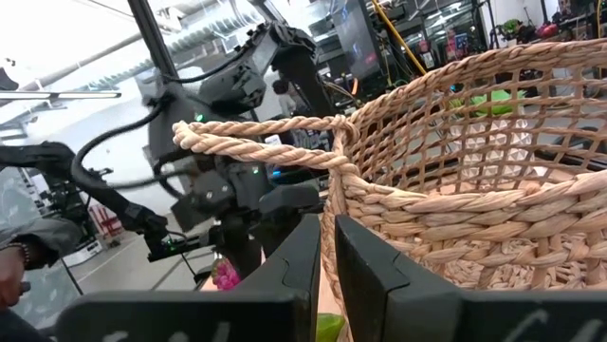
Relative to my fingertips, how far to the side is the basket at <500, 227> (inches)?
3.0 to the right
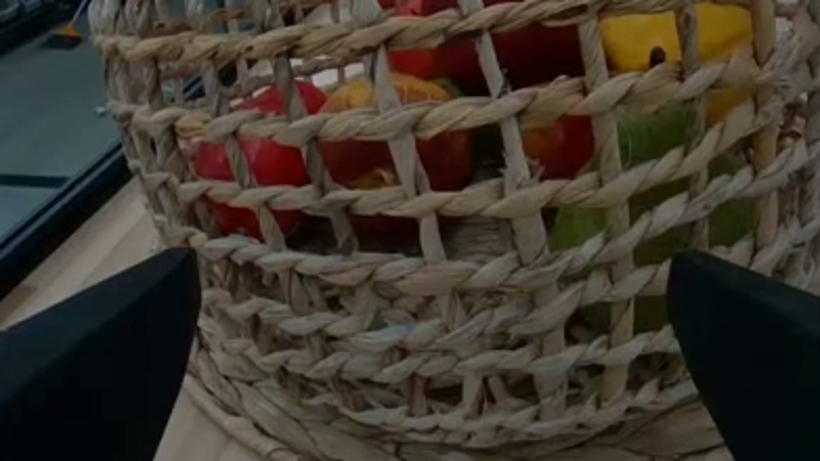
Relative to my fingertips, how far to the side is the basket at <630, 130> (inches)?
2.2 to the right
